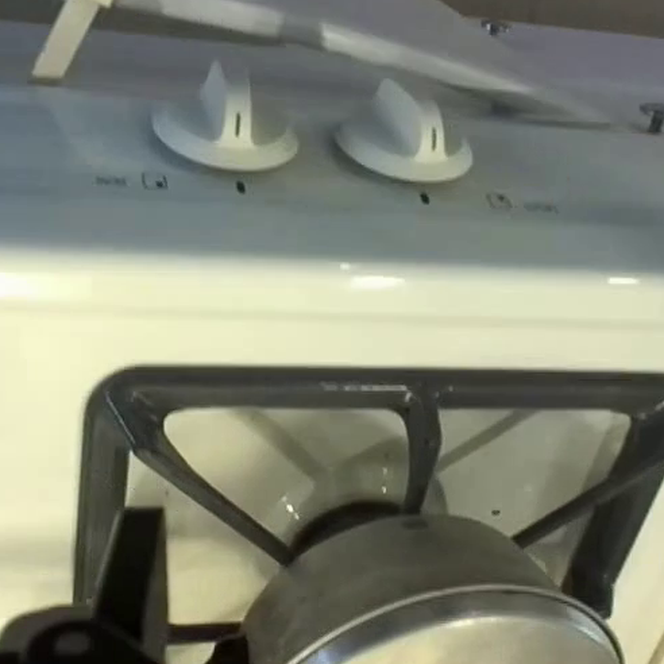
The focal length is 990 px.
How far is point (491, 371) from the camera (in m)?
0.41
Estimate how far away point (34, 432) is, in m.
0.38
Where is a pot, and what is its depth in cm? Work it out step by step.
Pixel: (425, 651)
Opposite edges: (250, 653), (606, 626)
Span in pixels = √((606 - 250)² + (653 - 626)²) = 357 px
Real span ≈ 13.3 cm
Distance from the camera = focal length · real span / span in pixels = 990 · 13.3 / 357 = 36.9 cm
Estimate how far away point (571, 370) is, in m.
0.41
